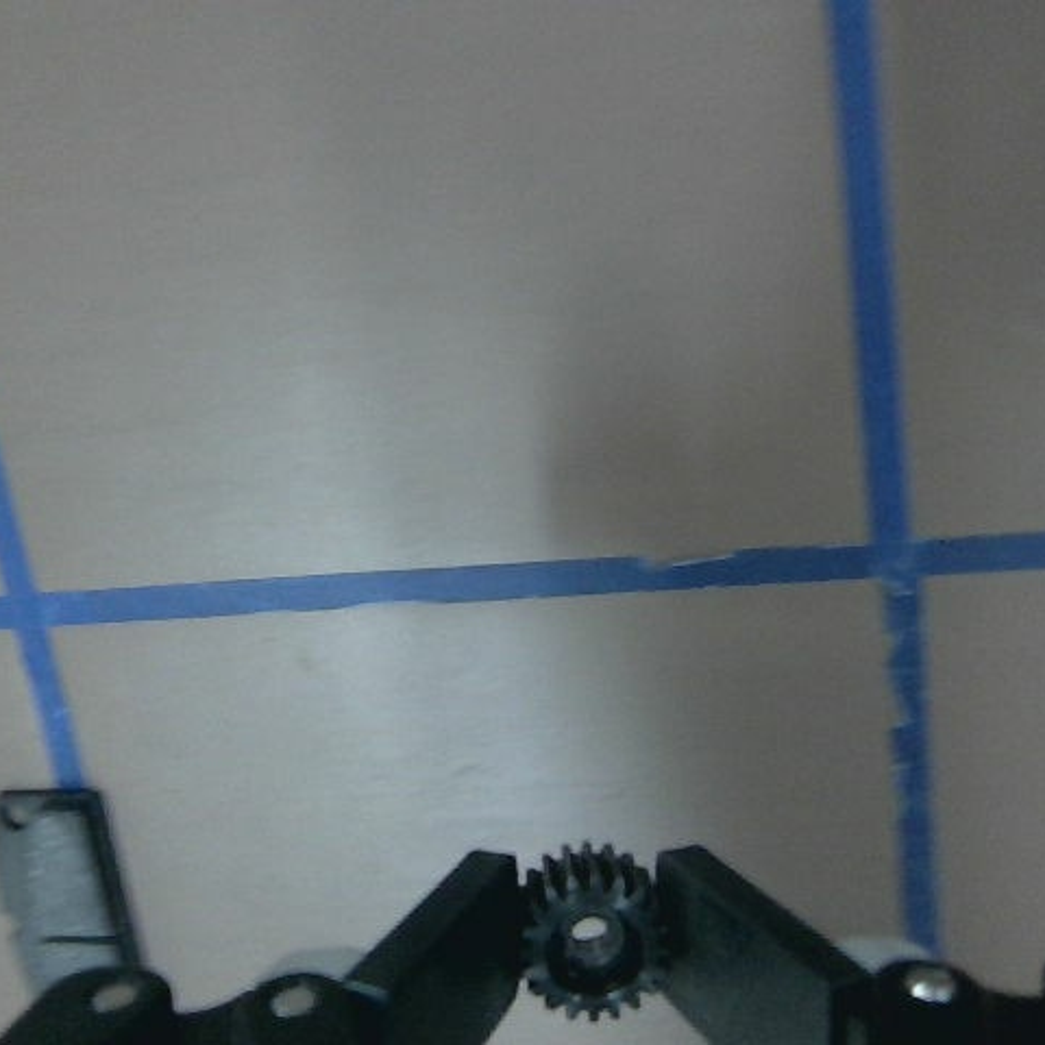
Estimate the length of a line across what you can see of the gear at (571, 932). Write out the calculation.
Real span ≈ 2.0 cm
Opposite edges: (523, 935), (660, 927)
Span in pixels = √((660 - 523)² + (935 - 927)²) = 137 px
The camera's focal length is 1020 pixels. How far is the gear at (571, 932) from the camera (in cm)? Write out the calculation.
Distance from the camera = focal length · real span / span in pixels = 1020 · 2.0 / 137 = 14.9 cm
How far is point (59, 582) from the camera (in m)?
0.292
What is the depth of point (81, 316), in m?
0.267
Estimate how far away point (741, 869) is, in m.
0.294
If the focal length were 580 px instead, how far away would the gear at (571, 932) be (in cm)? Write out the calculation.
Distance from the camera = focal length · real span / span in pixels = 580 · 2.0 / 137 = 8.5 cm
